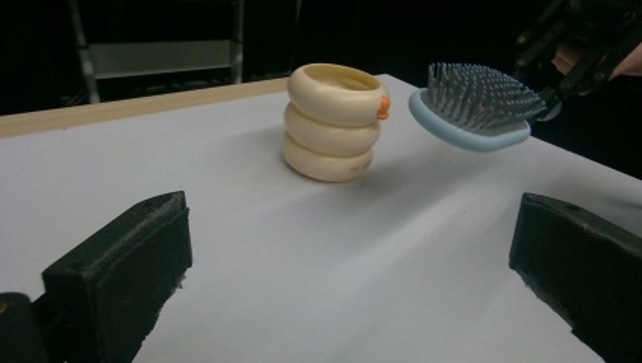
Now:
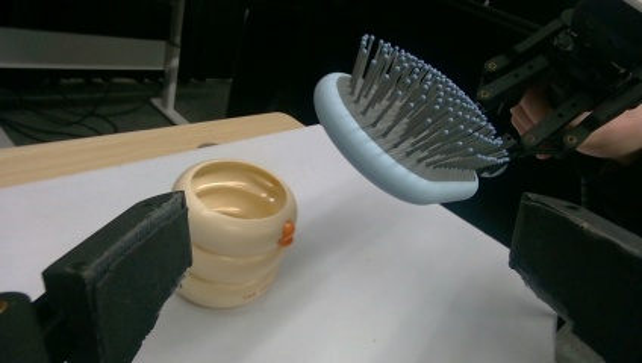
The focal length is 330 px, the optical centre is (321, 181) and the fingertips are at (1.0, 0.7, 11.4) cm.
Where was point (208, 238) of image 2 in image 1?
[319, 108]
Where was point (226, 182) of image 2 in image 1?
[330, 75]
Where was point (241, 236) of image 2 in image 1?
[347, 107]
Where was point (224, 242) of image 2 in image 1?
[334, 111]
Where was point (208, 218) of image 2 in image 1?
[320, 92]
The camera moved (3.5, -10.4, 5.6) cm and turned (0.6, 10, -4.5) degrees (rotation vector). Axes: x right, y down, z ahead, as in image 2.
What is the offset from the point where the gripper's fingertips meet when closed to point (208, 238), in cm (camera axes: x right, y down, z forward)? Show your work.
In image 1: (319, 108)
Lens distortion: small
Without the rotation = (319, 108) rotated by (-0.6, -10, 4.5) degrees = (267, 108)
Disparity in y = 108 − 238 = -130 px
Pixels from centre = 108 − 181 = -73 px
Depth = (focal length × move down − pixels from centre × move ahead) ÷ disparity = (330 × (-10.4) − (-73) × 5.6) ÷ (-130) = (-3432 − (-408.8)) ÷ (-130) = -3023.2 ÷ (-130) = 23.3 cm
Right of the camera = (x − centre x) × depth ÷ focal length = (208 − 321) × 23.3 ÷ 330 = -8.0 cm
Down from the camera = (y − centre y) × depth ÷ focal length = (238 − 181) × 23.3 ÷ 330 = 4.0 cm
Offset = (right, down, depth) − fingertips = (-8.0, 4.0, 23.3) − (1.0, 0.7, 11.4) = (-9.0, 3.3, 11.9) cm
Between the fingers? no
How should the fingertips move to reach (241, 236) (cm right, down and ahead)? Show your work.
In image 1: (347, 107)
Lens distortion: small
Without the rotation = (347, 107) rotated by (-0.6, -10, 4.5) degrees = (295, 111)
Disparity in y = 111 − 236 = -125 px
Pixels from centre = 111 − 181 = -70 px
Depth = (focal length × move down − pixels from centre × move ahead) ÷ disparity = (330 × (-10.4) − (-70) × 5.6) ÷ (-125) = (-3432 − (-392)) ÷ (-125) = -3040 ÷ (-125) = 24.3 cm
Right of the camera = (x − centre x) × depth ÷ focal length = (241 − 321) × 24.3 ÷ 330 = -5.9 cm
Down from the camera = (y − centre y) × depth ÷ focal length = (236 − 181) × 24.3 ÷ 330 = 4.0 cm
Offset = (right, down, depth) − fingertips = (-5.9, 4.0, 24.3) − (1.0, 0.7, 11.4) = (-6.9, 3.3, 12.9) cm
Between the fingers? no
